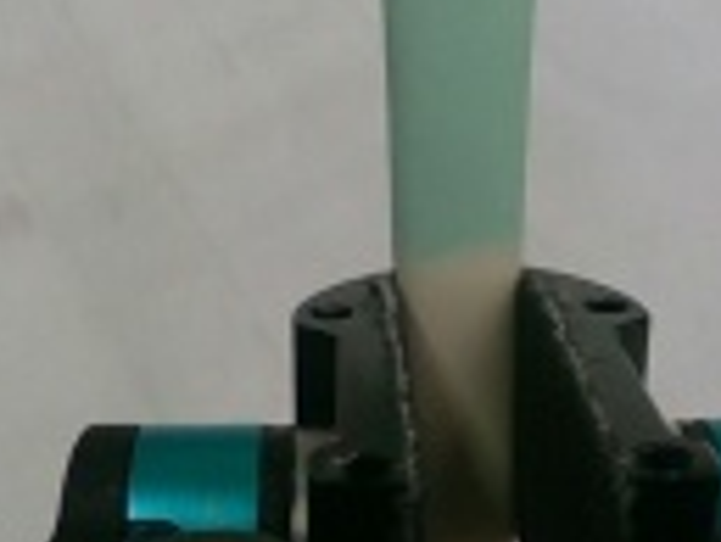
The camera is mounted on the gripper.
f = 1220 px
Question: Any idea how far point (673,455) is from point (338,477), in centimeters?
Answer: 2.1cm

Question: Any idea how far point (656,483) is from point (153,209), in centimeters?
Answer: 16.8cm

Question: Any idea how far point (299,92) is from point (421,338), in centimeters?
Answer: 15.1cm

Question: the depth at point (673,455), in centimeters?
Answer: 7.7cm

Question: Please report how much more distance separates the camera from point (153,209) than from point (656,483). Answer in centimeters.
Answer: 15.6cm

Question: Estimate depth: point (338,477). Answer in centimeters.
Answer: 7.5cm

